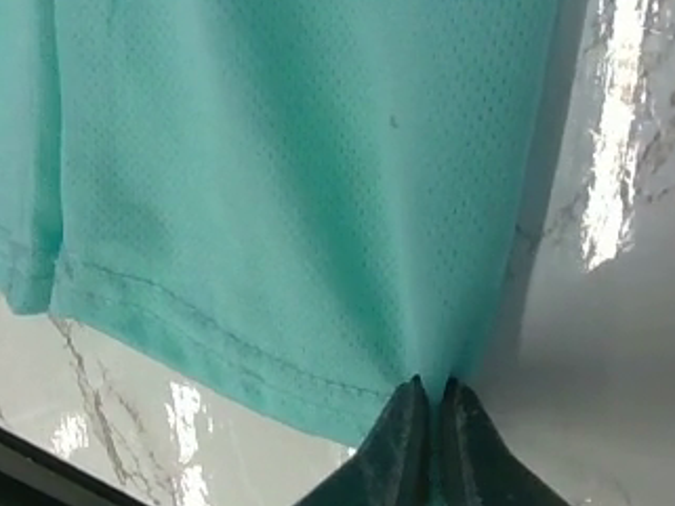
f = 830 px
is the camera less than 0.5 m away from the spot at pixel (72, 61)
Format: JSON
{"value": true}
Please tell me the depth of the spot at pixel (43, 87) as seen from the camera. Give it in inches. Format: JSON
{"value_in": 7.6}
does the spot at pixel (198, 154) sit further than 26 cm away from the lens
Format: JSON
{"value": false}
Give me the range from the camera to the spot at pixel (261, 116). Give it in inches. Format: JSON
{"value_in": 6.1}
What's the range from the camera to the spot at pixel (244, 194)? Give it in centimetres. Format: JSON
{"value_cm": 16.3}
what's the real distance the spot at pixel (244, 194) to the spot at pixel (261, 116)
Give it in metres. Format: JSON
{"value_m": 0.017}
